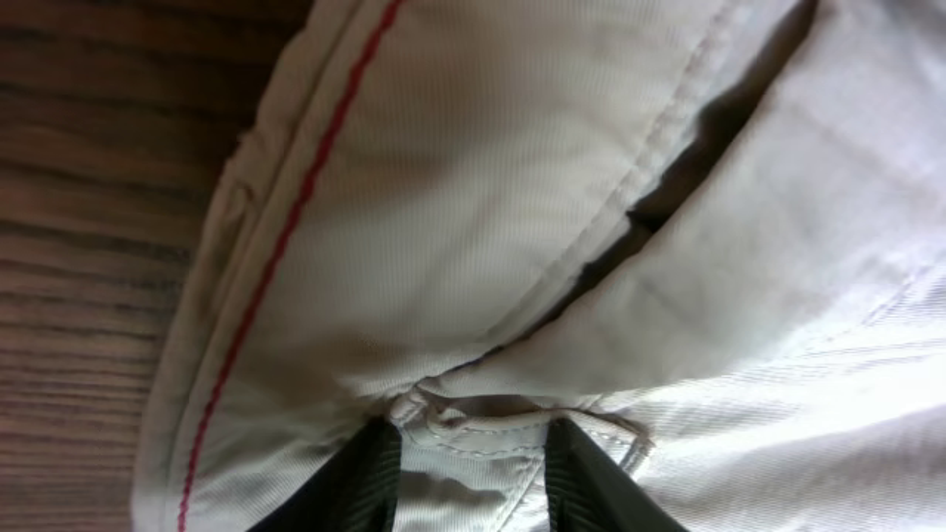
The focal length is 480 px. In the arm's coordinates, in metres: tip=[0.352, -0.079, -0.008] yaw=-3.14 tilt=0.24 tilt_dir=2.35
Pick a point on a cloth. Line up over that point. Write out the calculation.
Cloth: at (475, 124)
Spot straight below the gripper: (467, 428)
Error right in the picture ≈ 0.001 m
Error up in the picture ≈ 0.060 m
Picture right, in the arm's axes = (cos(yaw), sin(yaw)) = (cos(-3.14), sin(-3.14)) = (-1.000, -0.002)
Picture up, in the arm's axes = (-sin(yaw), cos(yaw)) = (0.002, -1.000)
Move = error right × picture right + error up × picture up = 0.001 × (-1.000, -0.002) + 0.060 × (0.002, -1.000) = (-0.001, -0.060) m
New position = tip + move = (0.352, -0.079) + (-0.001, -0.060) = (0.351, -0.139) m
Length of the move = √((-0.001)² + (-0.060)²) = 0.060 m
Lined up before the move (within 0.02 m)? 0.060 ≥ 0.02, so no
